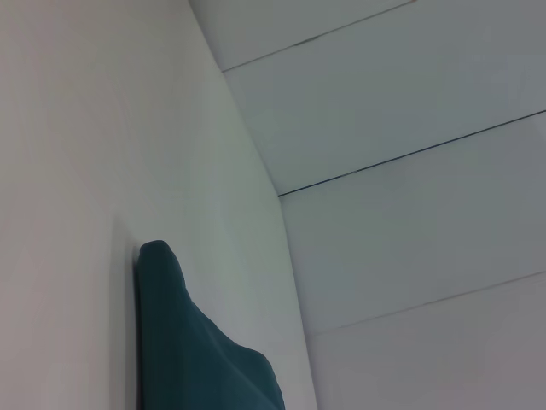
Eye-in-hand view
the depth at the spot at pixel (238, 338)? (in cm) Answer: ~56.4 cm
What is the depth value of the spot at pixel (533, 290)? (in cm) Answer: ~92.8 cm
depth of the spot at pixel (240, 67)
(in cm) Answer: ~96.8 cm
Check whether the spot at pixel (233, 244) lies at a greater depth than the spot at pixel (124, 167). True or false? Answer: true
